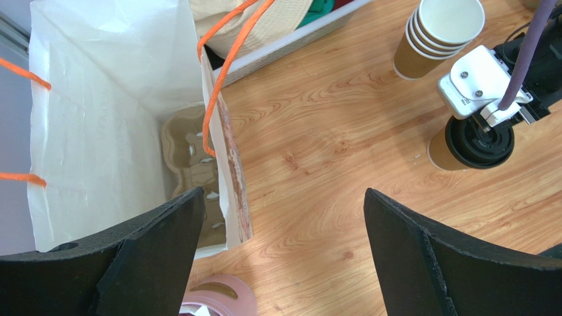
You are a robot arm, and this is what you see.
Q1. Along the gripper's pointing direction, would the bag at (99, 79) lie beyond a 21 centimeters advance? Reply YES or NO.
A1. NO

Q2. The bag at (99, 79) - right of the hand or not? Reply YES or NO.
A2. NO

Q3. how far till the fingertips are even with the takeout coffee at (459, 149)
Use cm. Just the number.
A3. 17.3

